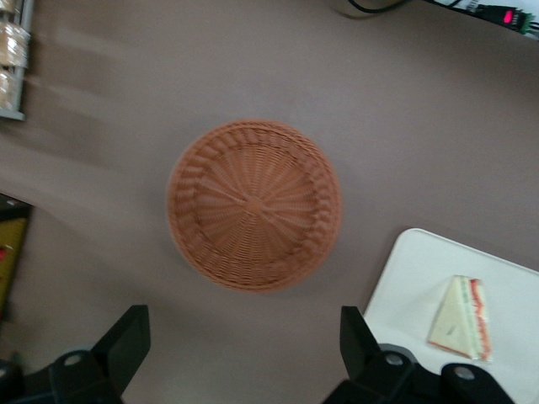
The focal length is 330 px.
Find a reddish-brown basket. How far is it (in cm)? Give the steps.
Position in the image: (255, 205)
Edge pixels: (167, 205), (341, 205)
Apparent size = 341 − 167 = 174 px
True size ≈ 29.4 cm
Distance = focal length × true size / apparent size = 330 × 29.4 / 174 = 55.8 cm
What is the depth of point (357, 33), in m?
0.556
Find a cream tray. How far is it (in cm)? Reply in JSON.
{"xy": [404, 287], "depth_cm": 60.5}
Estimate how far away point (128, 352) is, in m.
0.127
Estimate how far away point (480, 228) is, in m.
0.588
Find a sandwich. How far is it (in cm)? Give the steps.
Position in the image: (461, 317)
Edge pixels: (456, 352), (480, 284)
Apparent size = √((480 − 456)² + (352 − 284)²) = 72 px
True size ≈ 13.7 cm
Distance = focal length × true size / apparent size = 330 × 13.7 / 72 = 62.8 cm
